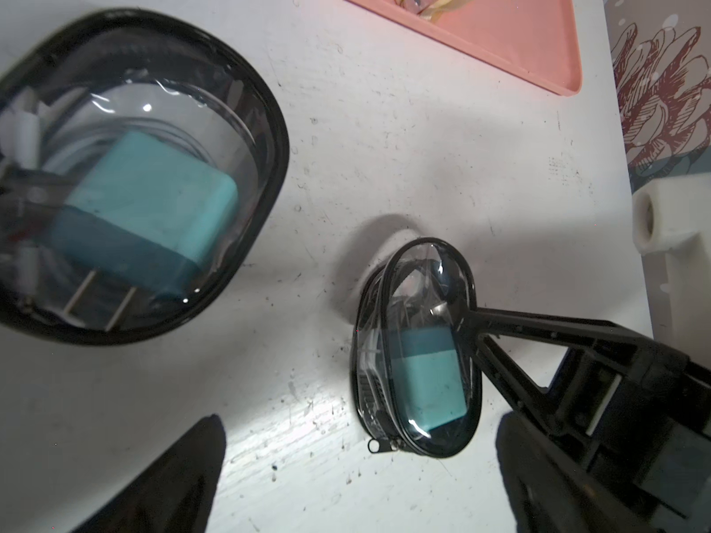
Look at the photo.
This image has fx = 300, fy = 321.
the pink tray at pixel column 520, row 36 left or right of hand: right
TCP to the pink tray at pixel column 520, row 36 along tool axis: 30.0 centimeters
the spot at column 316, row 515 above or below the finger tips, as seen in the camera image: below
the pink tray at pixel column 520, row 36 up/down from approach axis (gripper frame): 14.0 centimeters up
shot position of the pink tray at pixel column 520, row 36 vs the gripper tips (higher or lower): higher
